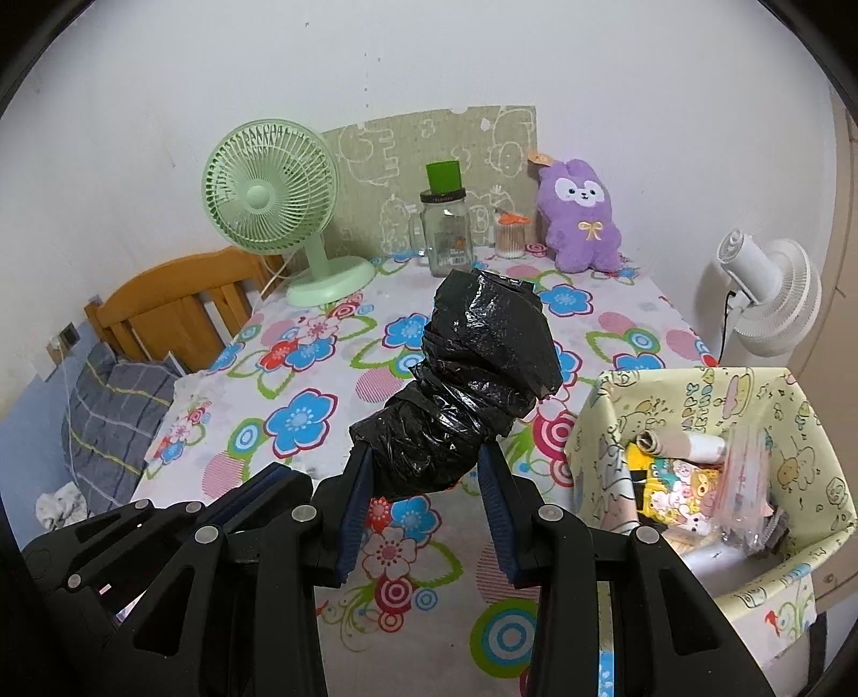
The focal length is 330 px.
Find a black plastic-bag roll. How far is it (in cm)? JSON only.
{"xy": [489, 361], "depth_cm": 11.0}
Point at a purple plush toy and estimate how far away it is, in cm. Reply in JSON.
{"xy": [573, 199], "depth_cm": 45.4}
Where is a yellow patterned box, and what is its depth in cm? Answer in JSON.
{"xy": [707, 400], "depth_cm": 17.0}
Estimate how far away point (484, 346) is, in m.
0.110
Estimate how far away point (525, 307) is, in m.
0.112
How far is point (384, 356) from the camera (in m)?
0.390
